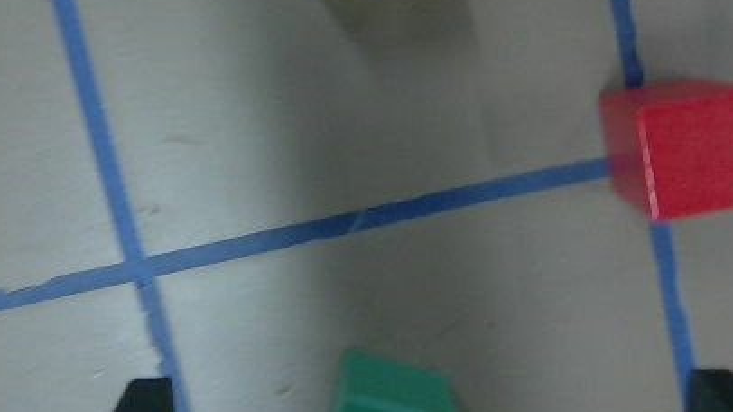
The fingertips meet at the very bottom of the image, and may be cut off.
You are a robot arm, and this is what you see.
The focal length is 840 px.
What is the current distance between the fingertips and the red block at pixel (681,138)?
8.6 inches
